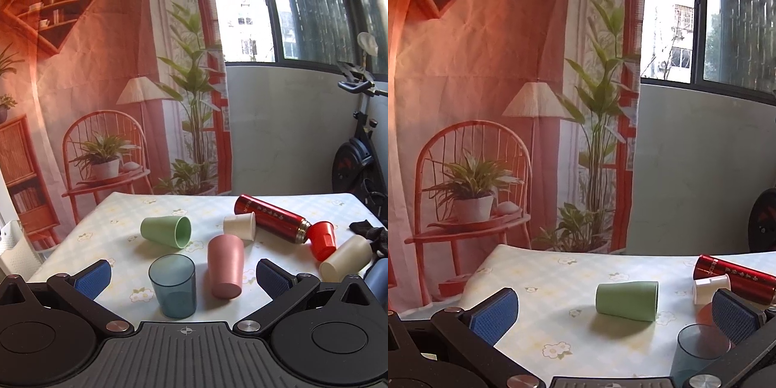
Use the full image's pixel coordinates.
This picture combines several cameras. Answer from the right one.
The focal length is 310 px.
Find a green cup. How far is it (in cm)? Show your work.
Position in the image: (627, 302)
Opposite edges: (595, 298), (657, 302)
Span in pixels = √((657 − 595)² + (302 − 298)²) = 62 px
True span ≈ 10.6 cm
Distance from the camera = focal length × true span ÷ span in pixels = 310 × 10.6 ÷ 62 = 53.0 cm
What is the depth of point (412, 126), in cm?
71.6
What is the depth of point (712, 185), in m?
1.690
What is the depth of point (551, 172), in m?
1.092
